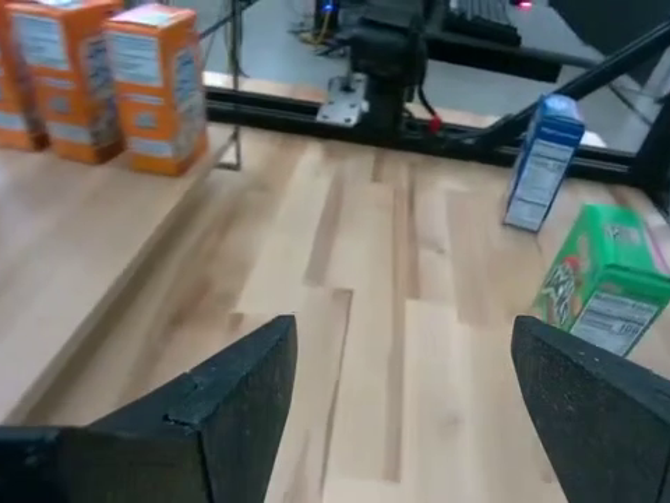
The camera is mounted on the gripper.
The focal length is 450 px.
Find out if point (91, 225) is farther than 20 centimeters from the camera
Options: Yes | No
Yes
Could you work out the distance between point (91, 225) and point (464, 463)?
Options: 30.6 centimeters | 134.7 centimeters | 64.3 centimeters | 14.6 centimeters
30.6 centimeters
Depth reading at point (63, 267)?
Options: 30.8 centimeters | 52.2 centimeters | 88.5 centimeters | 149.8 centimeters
30.8 centimeters
